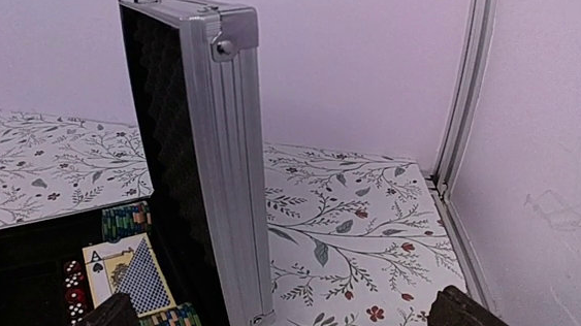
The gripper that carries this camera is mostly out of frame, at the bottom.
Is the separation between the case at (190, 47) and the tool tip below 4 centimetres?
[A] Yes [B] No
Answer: B
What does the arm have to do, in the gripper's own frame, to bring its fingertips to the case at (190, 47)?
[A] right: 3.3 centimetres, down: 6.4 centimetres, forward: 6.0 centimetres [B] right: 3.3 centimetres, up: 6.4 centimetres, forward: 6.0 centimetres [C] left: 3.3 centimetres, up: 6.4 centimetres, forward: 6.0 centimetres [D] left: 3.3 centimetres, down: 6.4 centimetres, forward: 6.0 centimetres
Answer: C
